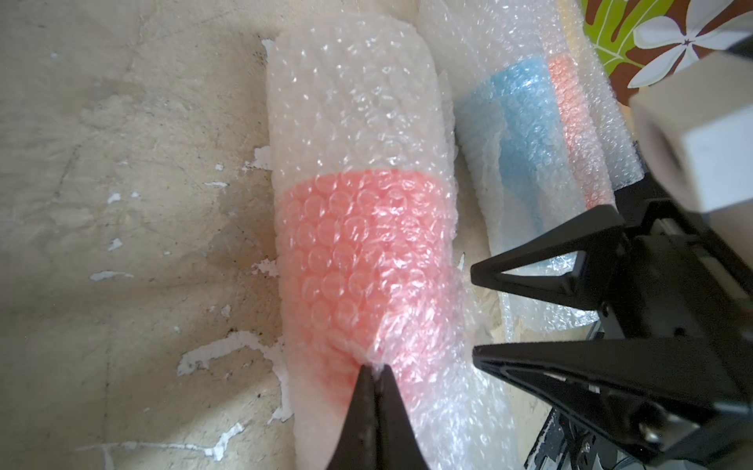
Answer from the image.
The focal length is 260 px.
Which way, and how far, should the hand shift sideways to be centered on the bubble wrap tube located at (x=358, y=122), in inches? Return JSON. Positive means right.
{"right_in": -0.3}
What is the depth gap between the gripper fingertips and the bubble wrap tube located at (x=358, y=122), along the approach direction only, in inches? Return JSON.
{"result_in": 2.1}
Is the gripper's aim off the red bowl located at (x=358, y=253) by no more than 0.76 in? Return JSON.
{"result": false}
